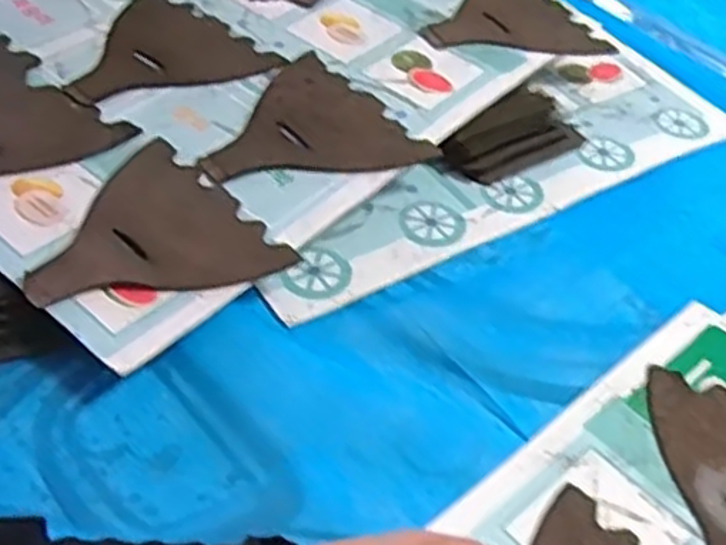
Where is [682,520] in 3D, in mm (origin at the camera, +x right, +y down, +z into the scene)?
(149, 115, 424)

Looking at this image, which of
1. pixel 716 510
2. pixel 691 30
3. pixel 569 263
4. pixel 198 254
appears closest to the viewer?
pixel 716 510

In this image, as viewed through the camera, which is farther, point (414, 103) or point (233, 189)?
point (414, 103)

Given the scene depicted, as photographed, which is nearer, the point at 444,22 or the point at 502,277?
the point at 502,277

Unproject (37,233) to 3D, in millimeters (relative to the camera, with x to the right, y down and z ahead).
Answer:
(-170, -21, 470)

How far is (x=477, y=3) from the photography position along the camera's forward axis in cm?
68.3

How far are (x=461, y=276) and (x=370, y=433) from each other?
4.84 inches

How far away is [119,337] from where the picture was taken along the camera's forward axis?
0.437 metres

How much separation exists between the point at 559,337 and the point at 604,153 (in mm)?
174

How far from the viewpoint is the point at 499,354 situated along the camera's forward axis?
0.481 meters

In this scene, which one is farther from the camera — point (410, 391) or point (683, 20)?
point (683, 20)

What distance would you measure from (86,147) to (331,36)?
0.198 metres

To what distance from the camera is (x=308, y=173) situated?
1.753ft

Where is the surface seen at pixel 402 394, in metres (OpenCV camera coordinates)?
(0.020, 0.062, 0.459)

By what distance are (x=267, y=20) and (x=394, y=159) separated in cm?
15.9

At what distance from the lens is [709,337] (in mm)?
506

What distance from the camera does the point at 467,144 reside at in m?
0.573

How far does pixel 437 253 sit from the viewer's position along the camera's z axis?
531 mm

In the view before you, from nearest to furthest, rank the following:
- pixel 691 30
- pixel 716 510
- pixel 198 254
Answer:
1. pixel 716 510
2. pixel 198 254
3. pixel 691 30

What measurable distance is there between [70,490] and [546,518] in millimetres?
216

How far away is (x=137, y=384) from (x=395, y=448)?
130mm

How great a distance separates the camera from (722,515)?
0.425 meters

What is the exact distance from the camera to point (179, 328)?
0.451 meters
